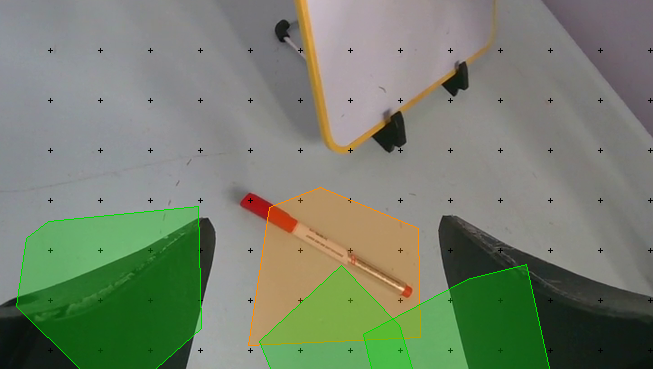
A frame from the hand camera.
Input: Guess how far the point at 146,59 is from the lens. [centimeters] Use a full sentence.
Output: The point at 146,59 lies at roughly 30.6 centimeters from the camera.
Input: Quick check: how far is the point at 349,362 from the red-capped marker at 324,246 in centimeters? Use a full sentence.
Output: A string stretched from the point at 349,362 to the red-capped marker at 324,246 would measure 7.8 centimeters.
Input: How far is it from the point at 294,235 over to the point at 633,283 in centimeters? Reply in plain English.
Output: Straight-line distance, the point at 294,235 to the point at 633,283: 39.5 centimeters.
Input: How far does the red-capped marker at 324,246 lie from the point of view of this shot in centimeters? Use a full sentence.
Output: The camera is separated from the red-capped marker at 324,246 by 28.0 centimeters.
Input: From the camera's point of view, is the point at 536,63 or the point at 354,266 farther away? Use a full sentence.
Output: Between the point at 354,266 and the point at 536,63, the one lying at greater depth is the point at 536,63.
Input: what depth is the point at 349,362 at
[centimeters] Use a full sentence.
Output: From where the picture was taken, the point at 349,362 is about 25.4 centimeters away.
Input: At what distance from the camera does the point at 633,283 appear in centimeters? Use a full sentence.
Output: The camera sees the point at 633,283 at a depth of 42.1 centimeters.
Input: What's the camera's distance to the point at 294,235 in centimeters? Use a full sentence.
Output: The distance between the lens and the point at 294,235 is 27.8 centimeters.
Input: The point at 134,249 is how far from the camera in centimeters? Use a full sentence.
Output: The point at 134,249 has a depth from the camera of 23.5 centimeters.
